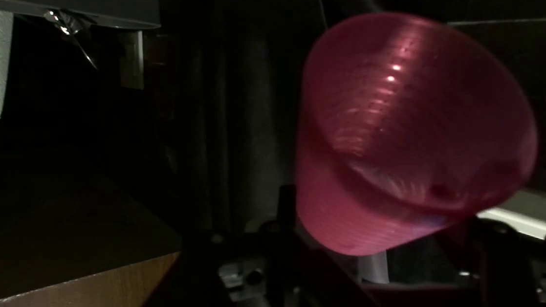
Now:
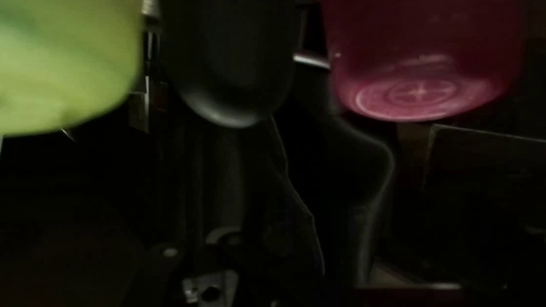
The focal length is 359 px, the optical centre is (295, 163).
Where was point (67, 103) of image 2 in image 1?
moved
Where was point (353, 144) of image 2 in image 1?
hidden
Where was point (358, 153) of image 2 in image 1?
hidden
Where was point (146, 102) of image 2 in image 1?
[140, 57]
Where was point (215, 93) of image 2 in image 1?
moved
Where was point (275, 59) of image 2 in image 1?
moved
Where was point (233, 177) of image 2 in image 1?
[262, 87]
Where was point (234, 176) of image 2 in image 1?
[263, 86]
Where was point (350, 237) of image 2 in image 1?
hidden
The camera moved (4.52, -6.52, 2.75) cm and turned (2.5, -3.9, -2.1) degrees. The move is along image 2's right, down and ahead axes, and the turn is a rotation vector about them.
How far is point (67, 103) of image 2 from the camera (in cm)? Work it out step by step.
In image 1: it moved, so can't triangulate
Depth ≈ 4.8 cm
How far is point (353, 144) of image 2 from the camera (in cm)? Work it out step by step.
In image 1: hidden, so can't triangulate
Depth ≈ 21.9 cm
